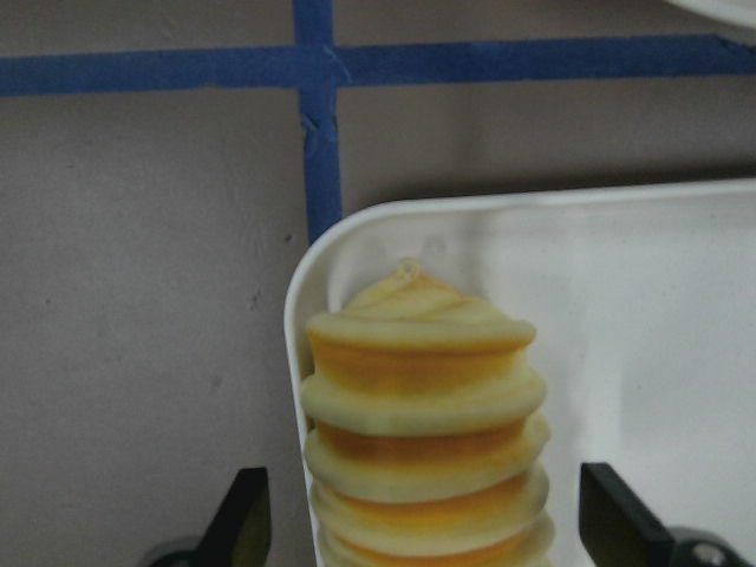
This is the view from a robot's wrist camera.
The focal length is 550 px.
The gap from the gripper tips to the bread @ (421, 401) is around 0.05 m.
